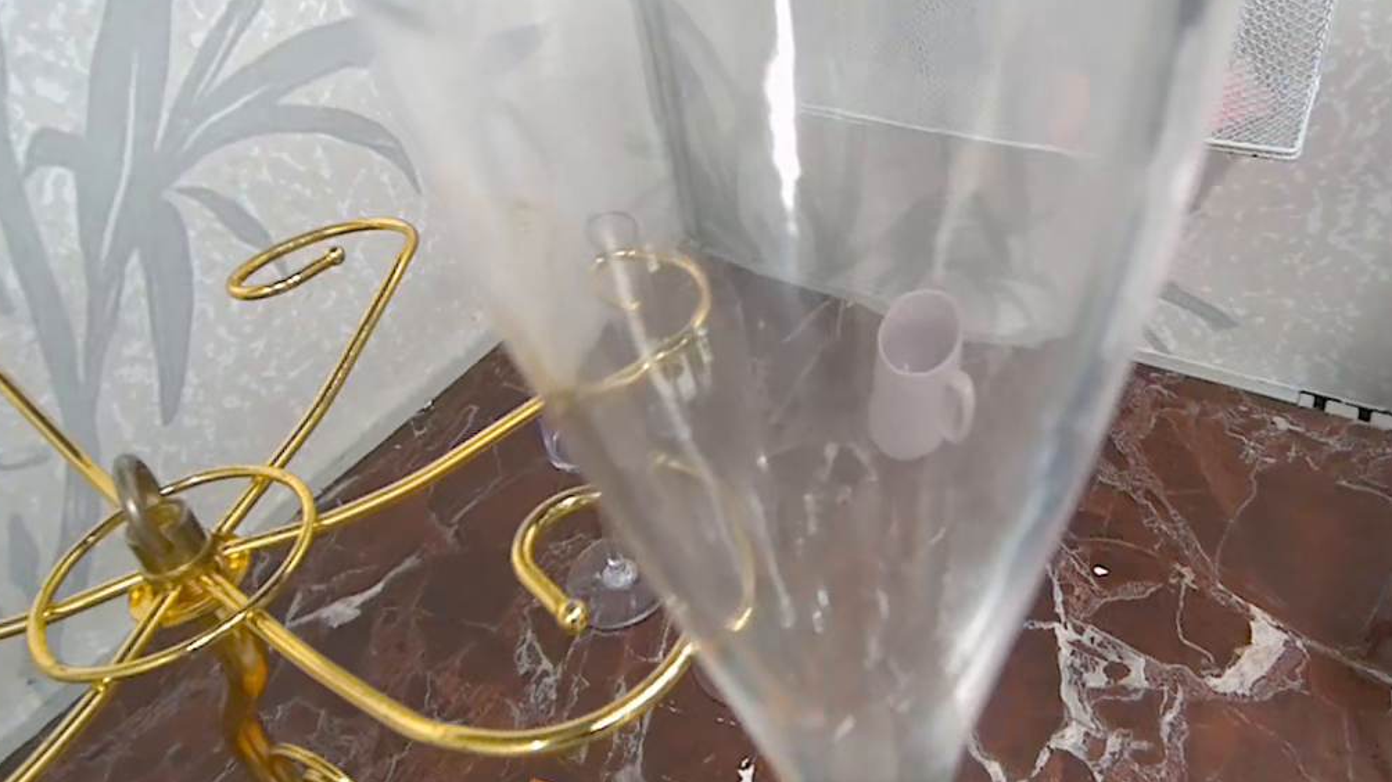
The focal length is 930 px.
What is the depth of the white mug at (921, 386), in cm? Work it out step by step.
True span ≈ 1.2 cm
Edge pixels: (921, 290), (921, 456)
Span in pixels = 456 - 290 = 166 px
Distance = focal length * true span / span in pixels = 930 * 1.2 / 166 = 6.7 cm
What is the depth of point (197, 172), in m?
0.611
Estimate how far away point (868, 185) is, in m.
0.069
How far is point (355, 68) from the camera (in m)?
0.693
